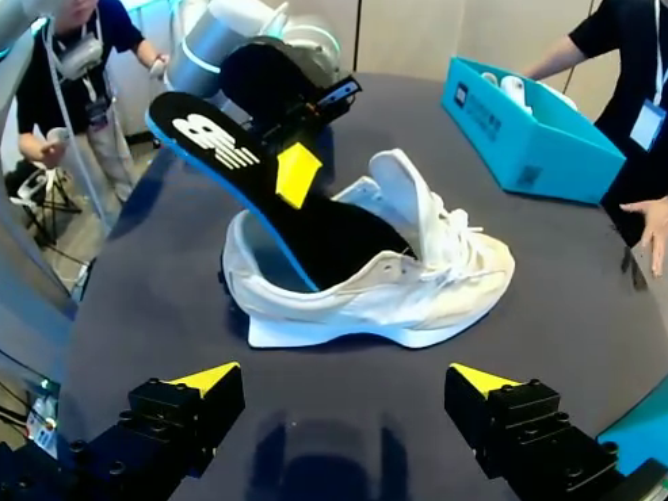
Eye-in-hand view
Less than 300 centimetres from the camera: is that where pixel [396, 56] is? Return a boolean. true
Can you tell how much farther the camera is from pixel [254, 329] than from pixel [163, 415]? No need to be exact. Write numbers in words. nineteen centimetres
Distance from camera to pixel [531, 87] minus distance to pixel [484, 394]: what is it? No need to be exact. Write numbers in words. forty-seven centimetres
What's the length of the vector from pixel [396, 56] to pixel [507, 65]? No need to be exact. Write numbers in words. seventy-seven centimetres
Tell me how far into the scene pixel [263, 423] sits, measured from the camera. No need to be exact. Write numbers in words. twenty-one centimetres
